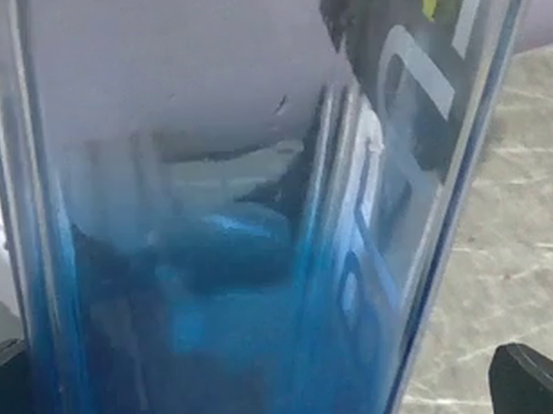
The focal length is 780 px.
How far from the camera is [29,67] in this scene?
0.09 m

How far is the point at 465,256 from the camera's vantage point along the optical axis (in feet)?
1.92

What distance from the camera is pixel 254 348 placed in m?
0.12

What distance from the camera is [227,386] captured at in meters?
0.12

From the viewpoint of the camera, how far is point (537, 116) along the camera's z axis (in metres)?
0.67

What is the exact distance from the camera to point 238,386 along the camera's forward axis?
118mm

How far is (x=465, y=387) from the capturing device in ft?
1.69

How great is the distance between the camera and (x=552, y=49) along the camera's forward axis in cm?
71.6

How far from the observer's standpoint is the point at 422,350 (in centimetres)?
54.1
